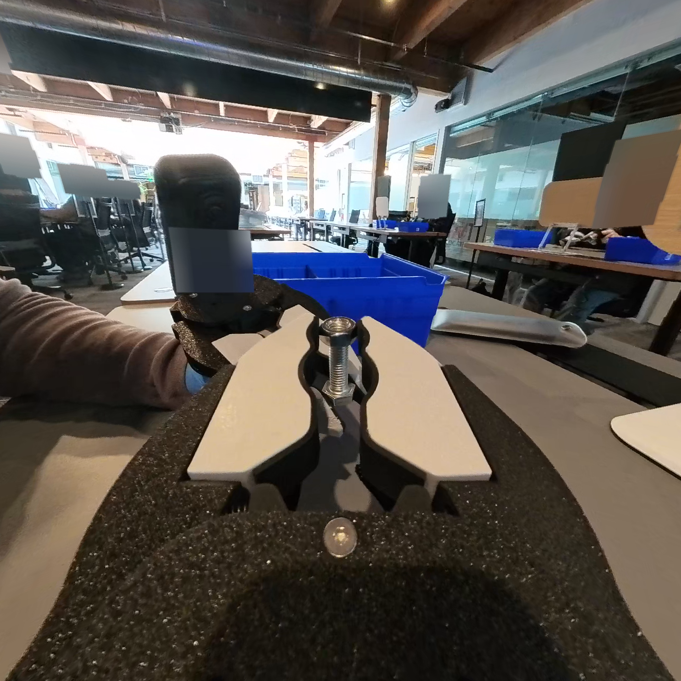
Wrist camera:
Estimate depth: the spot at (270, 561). Around 46 mm.
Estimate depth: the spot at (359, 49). Around 4092 mm.
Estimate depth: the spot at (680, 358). Around 2188 mm.
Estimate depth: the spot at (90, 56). Around 3665 mm.
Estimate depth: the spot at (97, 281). Around 3762 mm.
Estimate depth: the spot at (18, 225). Around 2551 mm.
